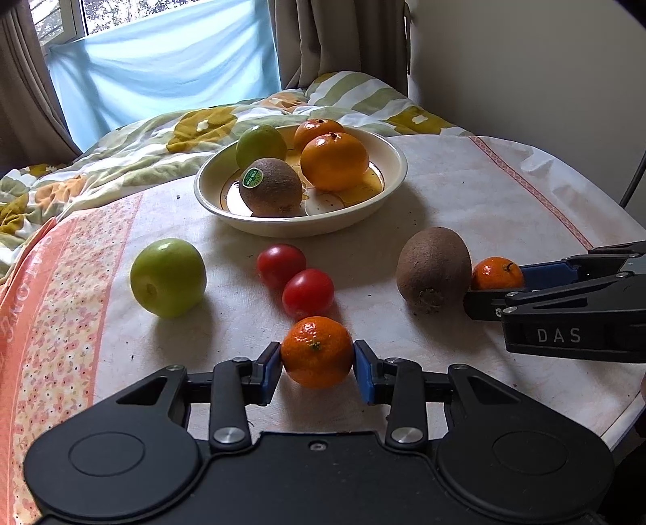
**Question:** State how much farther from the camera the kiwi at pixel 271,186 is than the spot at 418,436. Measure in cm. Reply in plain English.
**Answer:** 16.3 cm, approximately.

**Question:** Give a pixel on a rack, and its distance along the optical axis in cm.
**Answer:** I don't see a rack.

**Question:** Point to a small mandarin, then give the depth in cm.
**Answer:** 317,351, 13.2 cm

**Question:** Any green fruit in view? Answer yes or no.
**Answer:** yes

